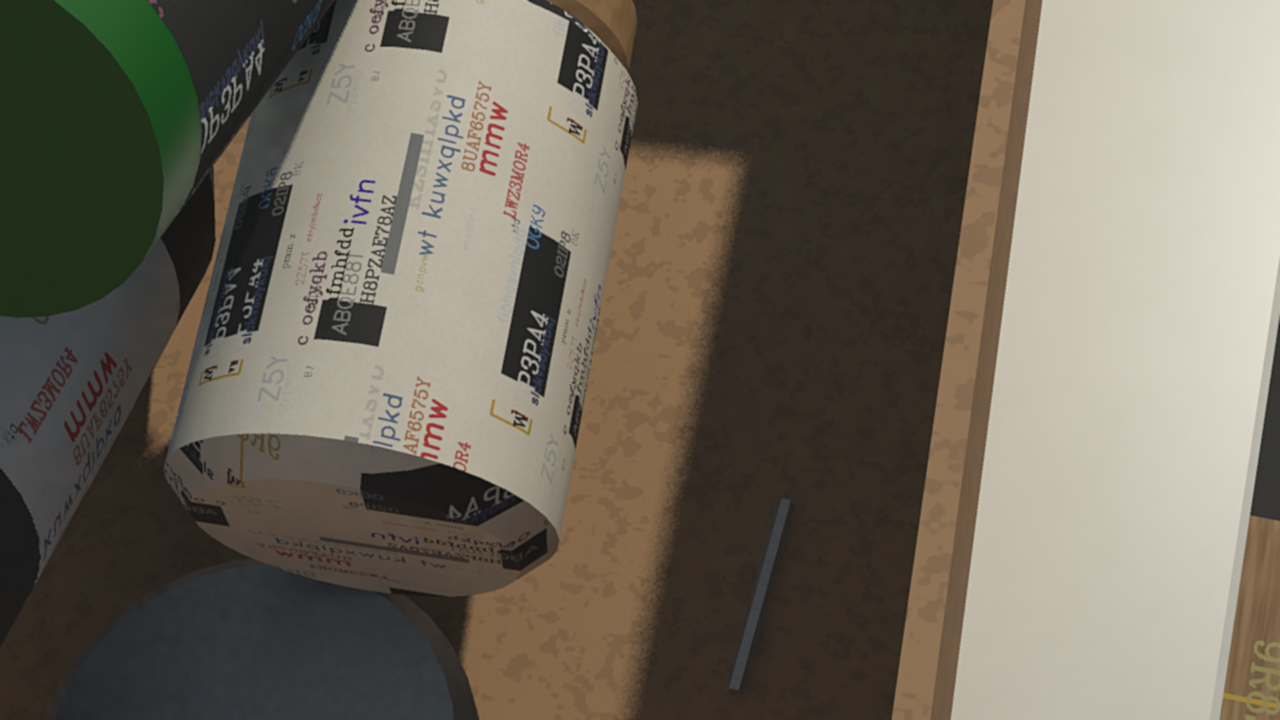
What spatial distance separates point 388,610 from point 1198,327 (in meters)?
0.192

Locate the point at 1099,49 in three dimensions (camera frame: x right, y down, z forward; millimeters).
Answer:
(109, -74, 583)

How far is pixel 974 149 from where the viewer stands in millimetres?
357

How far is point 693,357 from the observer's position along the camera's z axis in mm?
540

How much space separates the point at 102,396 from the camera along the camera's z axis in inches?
18.30

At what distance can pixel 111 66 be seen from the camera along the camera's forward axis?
34.2 centimetres

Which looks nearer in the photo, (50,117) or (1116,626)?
(50,117)

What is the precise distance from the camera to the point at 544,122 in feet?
1.465

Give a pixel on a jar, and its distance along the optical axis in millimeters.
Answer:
(411,294), 425 millimeters

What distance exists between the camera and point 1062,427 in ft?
1.731

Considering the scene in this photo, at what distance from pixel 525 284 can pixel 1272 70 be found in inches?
8.90

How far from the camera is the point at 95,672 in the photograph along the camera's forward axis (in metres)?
0.469

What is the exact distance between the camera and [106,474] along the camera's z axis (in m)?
0.534

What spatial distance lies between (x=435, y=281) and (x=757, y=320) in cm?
13.3

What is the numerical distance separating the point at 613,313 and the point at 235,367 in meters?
0.137

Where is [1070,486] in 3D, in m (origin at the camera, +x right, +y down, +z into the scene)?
(0.091, 0.027, 0.520)

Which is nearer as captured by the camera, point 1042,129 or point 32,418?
point 32,418

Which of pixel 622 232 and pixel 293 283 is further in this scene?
pixel 622 232
